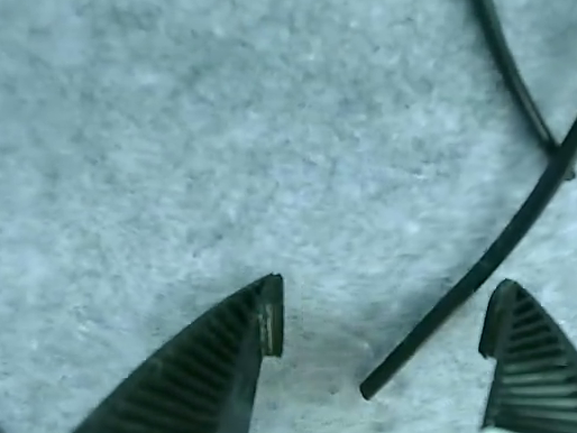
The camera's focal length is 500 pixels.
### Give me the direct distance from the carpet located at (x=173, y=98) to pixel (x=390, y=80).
0.045 metres

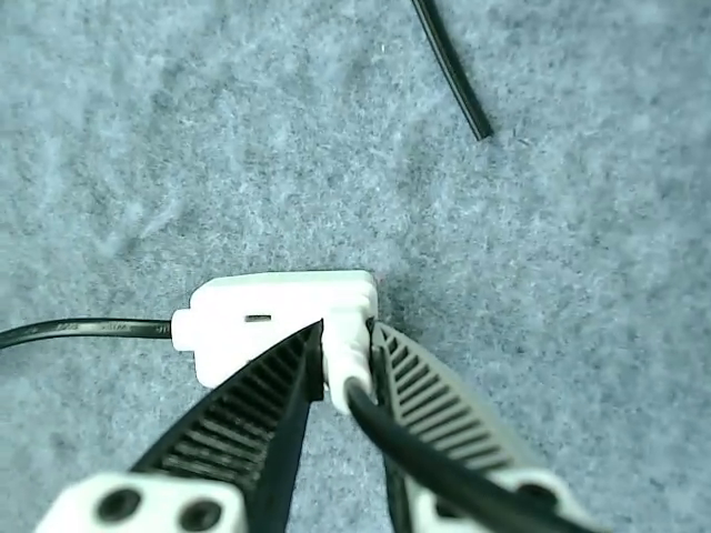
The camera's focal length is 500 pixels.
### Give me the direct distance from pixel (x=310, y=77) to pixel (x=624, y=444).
0.125 metres

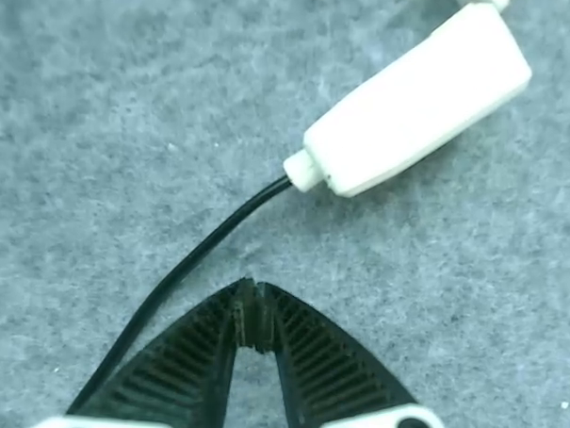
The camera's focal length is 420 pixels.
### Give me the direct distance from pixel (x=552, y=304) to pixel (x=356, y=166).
0.080 metres

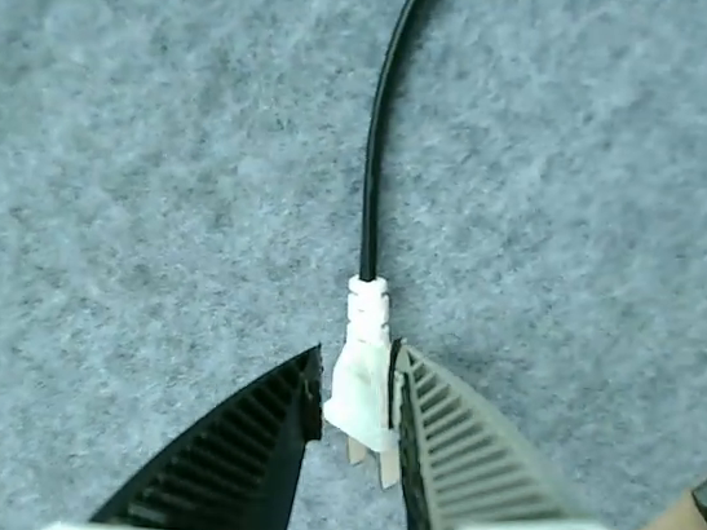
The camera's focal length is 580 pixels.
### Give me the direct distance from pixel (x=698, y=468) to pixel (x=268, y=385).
0.129 metres

